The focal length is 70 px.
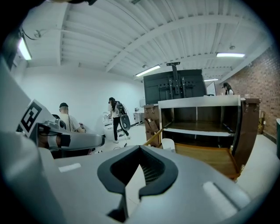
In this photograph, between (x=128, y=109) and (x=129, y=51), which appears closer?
(x=129, y=51)

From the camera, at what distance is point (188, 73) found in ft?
3.143

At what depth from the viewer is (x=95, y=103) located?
212.1 centimetres

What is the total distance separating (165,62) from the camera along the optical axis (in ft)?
8.095

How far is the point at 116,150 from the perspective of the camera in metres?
0.082

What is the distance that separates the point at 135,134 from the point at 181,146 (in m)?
2.137

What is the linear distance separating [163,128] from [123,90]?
2797mm

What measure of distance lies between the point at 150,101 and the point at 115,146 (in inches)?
64.60

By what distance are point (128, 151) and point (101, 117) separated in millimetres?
2612

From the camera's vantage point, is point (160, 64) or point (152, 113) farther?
point (160, 64)

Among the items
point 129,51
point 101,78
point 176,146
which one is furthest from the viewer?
point 101,78

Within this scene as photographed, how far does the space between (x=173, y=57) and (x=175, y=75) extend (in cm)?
206.5

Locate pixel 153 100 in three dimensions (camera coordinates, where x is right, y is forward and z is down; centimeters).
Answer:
(26.3, 125.5, -21.7)

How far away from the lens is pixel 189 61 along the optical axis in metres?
2.022

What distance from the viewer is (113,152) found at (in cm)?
7.6

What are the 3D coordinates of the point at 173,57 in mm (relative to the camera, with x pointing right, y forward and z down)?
(1370, 2123, -2228)

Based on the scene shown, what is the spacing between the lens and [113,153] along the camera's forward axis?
7.3 centimetres

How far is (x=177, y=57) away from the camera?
6.639ft

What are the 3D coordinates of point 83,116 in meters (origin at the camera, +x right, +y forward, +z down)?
(-1.866, 1.801, 0.163)

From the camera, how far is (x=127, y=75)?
3148 millimetres

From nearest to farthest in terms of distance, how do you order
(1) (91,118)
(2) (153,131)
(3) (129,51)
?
(2) (153,131) < (3) (129,51) < (1) (91,118)

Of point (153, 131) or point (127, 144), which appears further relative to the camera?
point (127, 144)

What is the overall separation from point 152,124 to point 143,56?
8.503 ft
